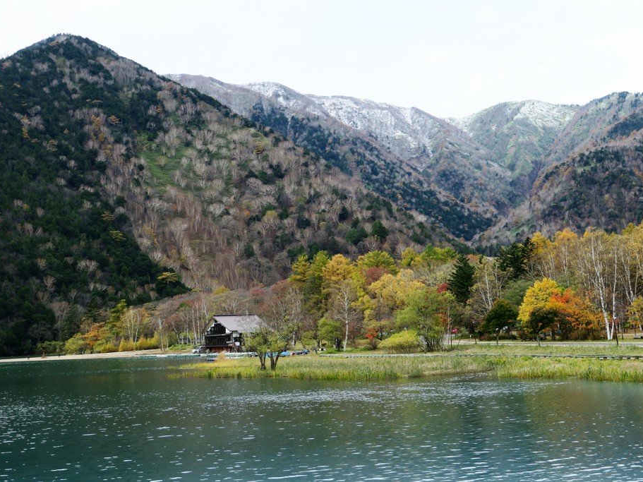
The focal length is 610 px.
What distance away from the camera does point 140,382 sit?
73601 mm

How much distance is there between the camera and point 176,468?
29575 millimetres

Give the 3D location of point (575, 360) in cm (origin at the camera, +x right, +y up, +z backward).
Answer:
(2513, -1189, -5991)

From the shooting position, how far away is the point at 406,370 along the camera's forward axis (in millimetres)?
67185

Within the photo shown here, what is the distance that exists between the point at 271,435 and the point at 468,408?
1446cm

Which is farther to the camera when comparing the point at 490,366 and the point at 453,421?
the point at 490,366

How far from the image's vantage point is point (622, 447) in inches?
1146

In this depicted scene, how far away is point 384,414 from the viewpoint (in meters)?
41.6

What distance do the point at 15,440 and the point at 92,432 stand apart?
15.0 feet

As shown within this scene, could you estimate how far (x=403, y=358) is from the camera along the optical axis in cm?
7561

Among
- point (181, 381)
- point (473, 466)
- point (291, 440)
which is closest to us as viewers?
point (473, 466)

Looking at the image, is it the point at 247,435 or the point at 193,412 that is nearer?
the point at 247,435

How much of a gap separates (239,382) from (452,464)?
4531 cm

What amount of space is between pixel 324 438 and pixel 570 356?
127 ft

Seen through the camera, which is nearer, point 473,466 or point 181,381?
point 473,466

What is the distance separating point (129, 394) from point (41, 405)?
8.08 meters

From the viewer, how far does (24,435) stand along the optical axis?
41.3m

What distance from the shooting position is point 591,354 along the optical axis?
6312cm

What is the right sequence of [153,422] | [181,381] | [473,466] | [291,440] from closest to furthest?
[473,466]
[291,440]
[153,422]
[181,381]

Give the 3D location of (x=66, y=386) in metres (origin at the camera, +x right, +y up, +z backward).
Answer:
(-30.79, -17.60, -74.55)

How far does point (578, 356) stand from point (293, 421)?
35643mm

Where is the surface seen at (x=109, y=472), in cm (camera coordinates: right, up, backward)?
(-1009, -1104, -2934)

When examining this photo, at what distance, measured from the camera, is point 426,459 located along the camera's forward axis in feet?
94.9
